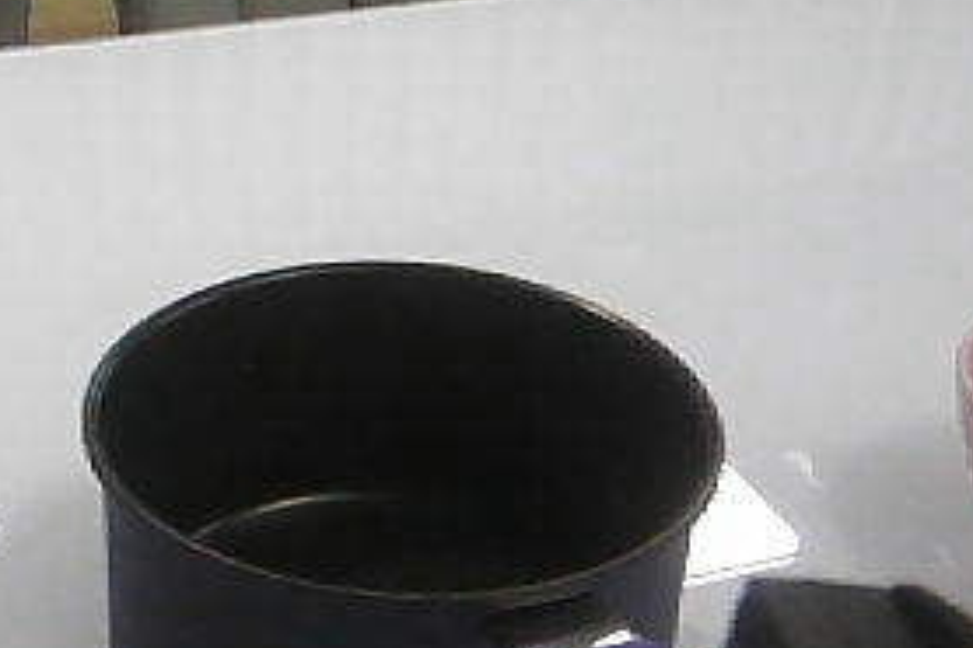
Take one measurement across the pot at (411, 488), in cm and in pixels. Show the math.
True size ≈ 14.3 cm
Edges: (110, 551), (684, 551)
Size in pixels = 684 - 110 = 574 px
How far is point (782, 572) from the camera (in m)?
0.527
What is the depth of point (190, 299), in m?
0.512
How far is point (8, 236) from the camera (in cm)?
74.4
